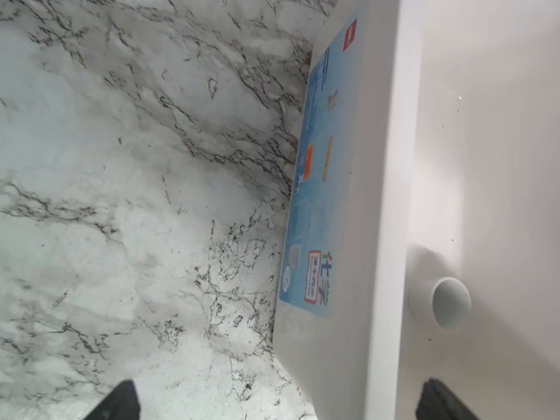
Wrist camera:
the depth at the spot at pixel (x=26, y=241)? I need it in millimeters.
Approx. 235 mm.

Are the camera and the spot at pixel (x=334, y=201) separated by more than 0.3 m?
Nope.

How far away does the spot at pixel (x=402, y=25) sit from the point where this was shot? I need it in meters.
Approx. 0.14 m.

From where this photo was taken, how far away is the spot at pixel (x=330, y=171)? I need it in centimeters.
Approx. 20 cm.

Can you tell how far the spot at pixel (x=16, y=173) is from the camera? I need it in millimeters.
Approx. 237 mm.

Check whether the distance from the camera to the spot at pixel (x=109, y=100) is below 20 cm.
Nope.

